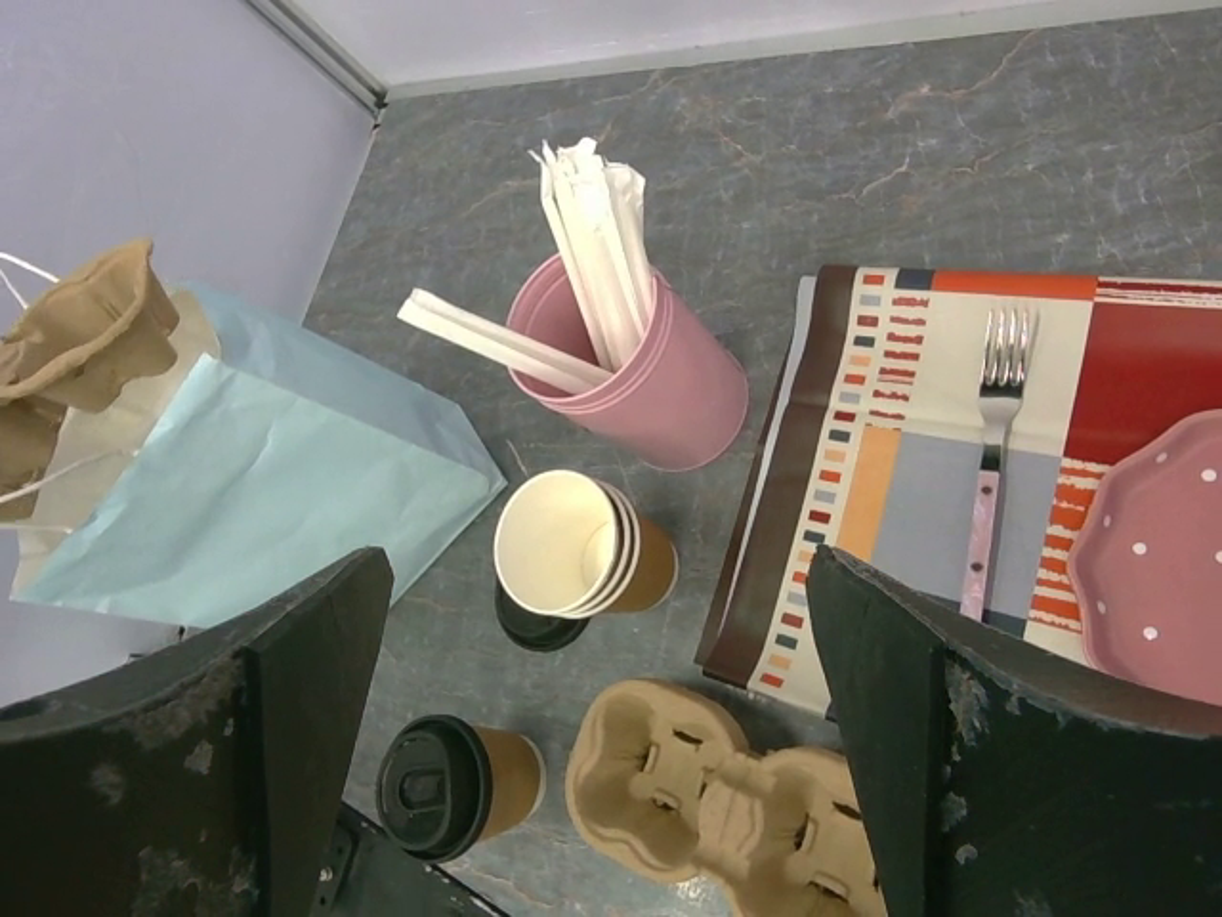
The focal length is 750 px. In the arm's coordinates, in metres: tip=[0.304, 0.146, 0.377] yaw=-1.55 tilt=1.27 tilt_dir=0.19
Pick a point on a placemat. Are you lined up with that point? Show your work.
Placemat: pixel (867, 457)
Spot straight below the gripper: (898, 680)
Error right in the picture ≈ 0.000 m
Error up in the picture ≈ 0.142 m
Picture right, in the arm's axes = (cos(yaw), sin(yaw)) = (cos(-1.55), sin(-1.55)) = (0.021, -1.000)
Picture up, in the arm's axes = (-sin(yaw), cos(yaw)) = (1.000, 0.021)
Move = error right · picture right + error up · picture up = 0.000 · (0.021, -1.000) + 0.142 · (1.000, 0.021) = (0.142, 0.003) m
New position = tip + move = (0.304, 0.146) + (0.142, 0.003) = (0.446, 0.149) m
Length of the move = √(0.142² + 0.003²) = 0.142 m
Lined up (within 0.02 m)? 0.142 ≥ 0.02, so no
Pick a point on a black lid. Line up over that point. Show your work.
Black lid: pixel (434, 778)
Spot straight below the gripper: (898, 680)
Error right in the picture ≈ -0.270 m
Error up in the picture ≈ -0.053 m
Picture right, in the arm's axes = (cos(yaw), sin(yaw)) = (cos(-1.55), sin(-1.55)) = (0.021, -1.000)
Picture up, in the arm's axes = (-sin(yaw), cos(yaw)) = (1.000, 0.021)
Move = error right · picture right + error up · picture up = -0.270 · (0.021, -1.000) + (-0.053) · (1.000, 0.021) = (-0.059, 0.269) m
New position = tip + move = (0.304, 0.146) + (-0.059, 0.269) = (0.245, 0.415) m
Length of the move = √((-0.059)² + 0.269²) = 0.275 m
Lined up to begin with (within 0.02 m)? 0.275 ≥ 0.02, so no
